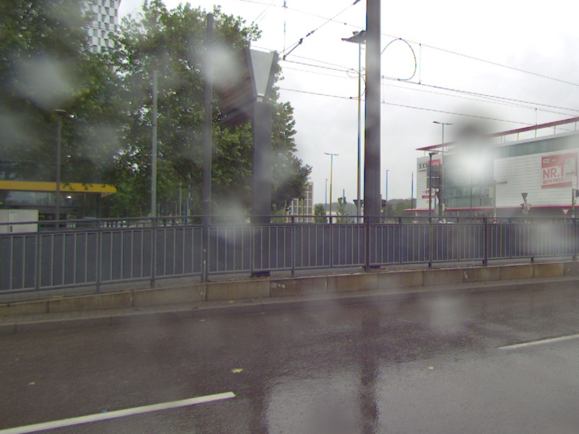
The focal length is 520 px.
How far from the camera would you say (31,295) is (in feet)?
23.4

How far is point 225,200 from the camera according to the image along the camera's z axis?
3802 cm

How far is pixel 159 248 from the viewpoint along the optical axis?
779cm

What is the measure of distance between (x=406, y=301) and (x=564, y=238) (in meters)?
5.05

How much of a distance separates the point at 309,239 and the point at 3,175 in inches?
1968

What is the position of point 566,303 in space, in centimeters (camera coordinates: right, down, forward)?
(639, 194, 1140)

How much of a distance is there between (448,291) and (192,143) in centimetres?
2931

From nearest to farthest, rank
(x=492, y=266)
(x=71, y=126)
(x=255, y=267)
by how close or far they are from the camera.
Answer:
(x=255, y=267) → (x=492, y=266) → (x=71, y=126)

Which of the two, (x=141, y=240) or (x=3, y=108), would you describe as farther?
(x=3, y=108)

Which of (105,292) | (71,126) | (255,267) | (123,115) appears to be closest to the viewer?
(105,292)

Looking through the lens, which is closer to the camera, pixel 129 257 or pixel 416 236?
pixel 129 257

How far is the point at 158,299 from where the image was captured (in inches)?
301

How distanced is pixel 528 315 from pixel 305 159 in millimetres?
51104

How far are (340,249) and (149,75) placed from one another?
3.98m

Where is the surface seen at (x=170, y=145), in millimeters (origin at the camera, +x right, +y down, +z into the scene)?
(-8026, -4749, 37421)

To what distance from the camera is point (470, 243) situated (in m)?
10.2

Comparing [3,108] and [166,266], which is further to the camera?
[3,108]

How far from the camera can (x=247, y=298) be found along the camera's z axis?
798cm

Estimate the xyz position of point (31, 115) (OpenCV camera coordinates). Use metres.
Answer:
(-14.64, -5.62, 32.36)

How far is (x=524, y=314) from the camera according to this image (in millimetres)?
10743

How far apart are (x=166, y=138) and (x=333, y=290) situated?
3195 centimetres

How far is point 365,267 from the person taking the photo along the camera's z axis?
9.21 meters

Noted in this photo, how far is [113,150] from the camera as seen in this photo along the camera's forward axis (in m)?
37.5
